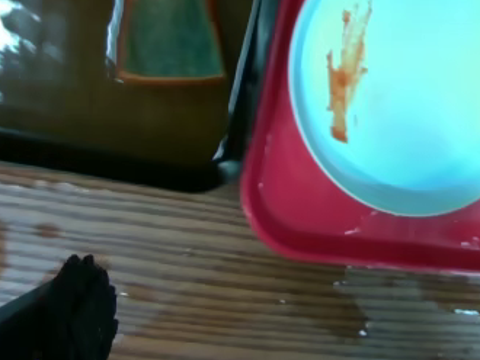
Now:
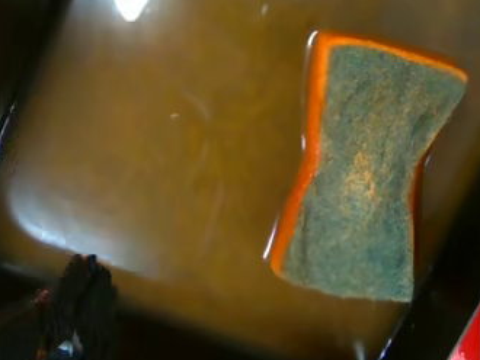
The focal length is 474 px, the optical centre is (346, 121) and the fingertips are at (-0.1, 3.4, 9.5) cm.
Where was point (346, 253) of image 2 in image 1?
[165, 44]
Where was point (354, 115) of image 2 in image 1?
out of view
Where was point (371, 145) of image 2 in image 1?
out of view
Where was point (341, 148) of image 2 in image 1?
out of view
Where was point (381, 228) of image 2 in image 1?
[186, 23]
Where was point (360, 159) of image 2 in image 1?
out of view
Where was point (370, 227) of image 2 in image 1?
[176, 22]
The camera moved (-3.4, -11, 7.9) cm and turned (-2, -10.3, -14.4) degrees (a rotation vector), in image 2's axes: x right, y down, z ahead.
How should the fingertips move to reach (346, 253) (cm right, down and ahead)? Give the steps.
In image 1: (165, 44)
Lens distortion: small
Without the rotation = (165, 44) rotated by (2, 10.3, 14.4) degrees = (281, 0)
Shift in y = 0 - 253 = -253 px
Pixels from centre = 0 - 121 = -121 px
Depth = (focal length · move down - pixels from centre · move ahead) / shift = (474 · (-11) - (-121) · 7.9) / (-253) = (-5214 - (-955.9)) / (-253) = -4258.1 / (-253) = 16.8 cm
Right of the camera = (x - centre x) · depth / focal length = (346 - 346) · 16.8 / 474 = 0.0 cm
Down from the camera = (y - centre y) · depth / focal length = (253 - 121) · 16.8 / 474 = 4.7 cm
From the fingertips = (right, down, depth) - fingertips = (0.0, 4.7, 16.8) - (-0.1, 3.4, 9.5) = (0.1, 1.3, 7.3) cm
Would the fingertips close on that exact spot? no
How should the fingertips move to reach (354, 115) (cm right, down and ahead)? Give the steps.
In image 1: out of view, so can't triangulate
Depth by eye ≈ 15.8 cm
Right of the camera = (x - centre x) · depth / focal length = (354 - 346) · 15.8 / 474 = 0.3 cm
Down from the camera = (y - centre y) · depth / focal length = (115 - 121) · 15.8 / 474 = -0.2 cm
From the fingertips = (right, down, depth) - fingertips = (0.3, -0.2, 15.8) - (-0.1, 3.4, 9.5) = (0.4, -3.6, 6.3) cm
Would the fingertips close on that exact spot? no
